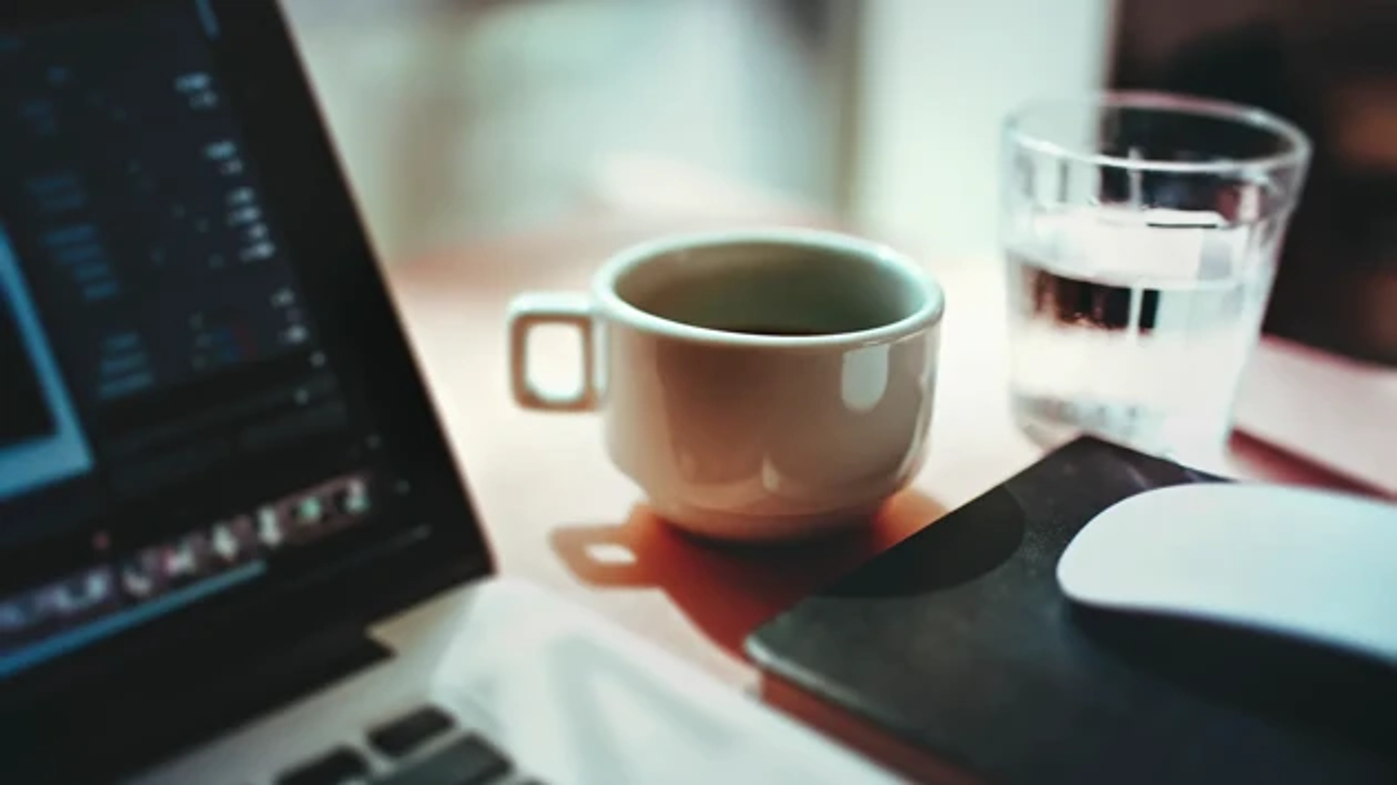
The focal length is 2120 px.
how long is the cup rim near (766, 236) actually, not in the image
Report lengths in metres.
Estimated 0.086 m.
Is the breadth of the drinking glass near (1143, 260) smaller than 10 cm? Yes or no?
Yes.
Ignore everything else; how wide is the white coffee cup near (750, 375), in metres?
I'd estimate 0.074 m.
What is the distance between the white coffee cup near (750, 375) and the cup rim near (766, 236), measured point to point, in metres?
Roughly 0.077 m.
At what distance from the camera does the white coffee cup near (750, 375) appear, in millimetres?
Maybe 484 mm.
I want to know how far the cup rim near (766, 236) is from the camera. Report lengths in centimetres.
It's 55.1 cm away.
